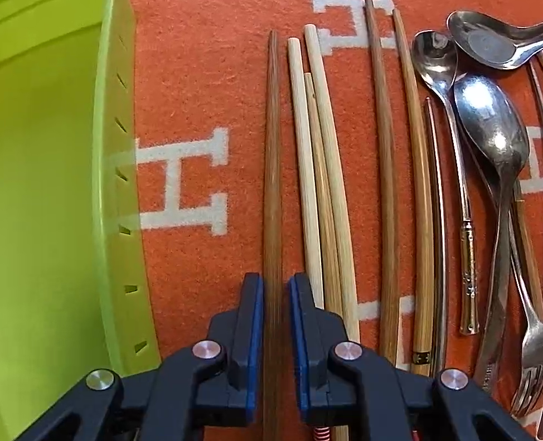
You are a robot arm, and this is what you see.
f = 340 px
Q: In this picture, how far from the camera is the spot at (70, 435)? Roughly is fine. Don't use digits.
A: five centimetres
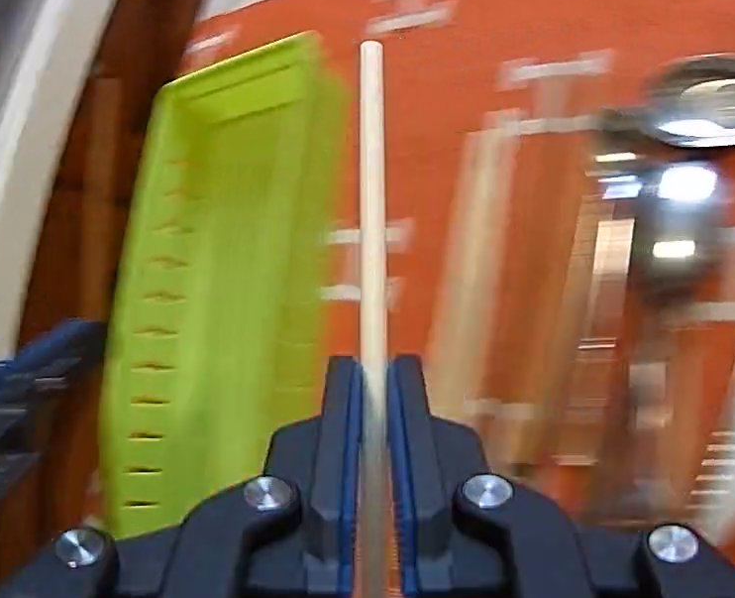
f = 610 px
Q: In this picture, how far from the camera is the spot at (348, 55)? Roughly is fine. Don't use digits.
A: thirty-two centimetres
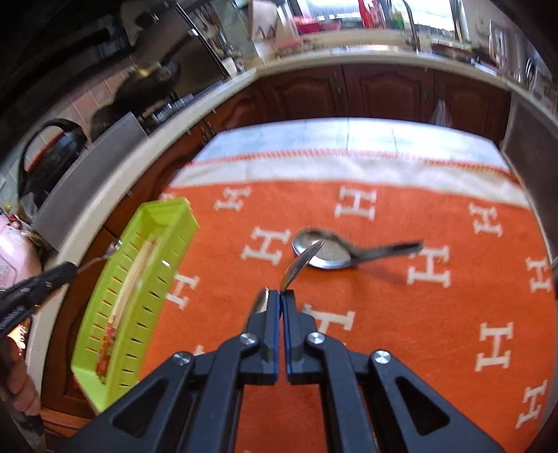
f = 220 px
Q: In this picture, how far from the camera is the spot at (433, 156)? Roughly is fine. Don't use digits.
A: twenty-five centimetres
